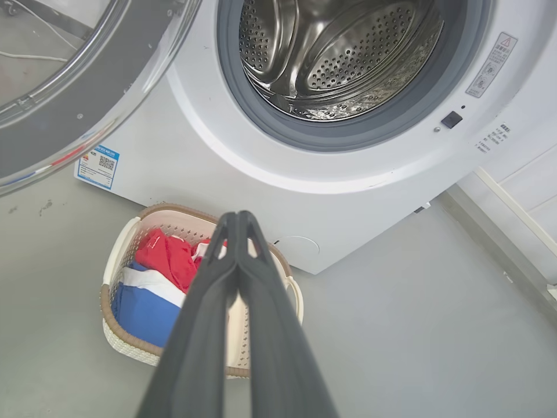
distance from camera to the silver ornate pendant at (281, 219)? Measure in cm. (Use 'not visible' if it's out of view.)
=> not visible
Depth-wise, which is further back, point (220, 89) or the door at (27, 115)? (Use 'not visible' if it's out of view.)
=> point (220, 89)
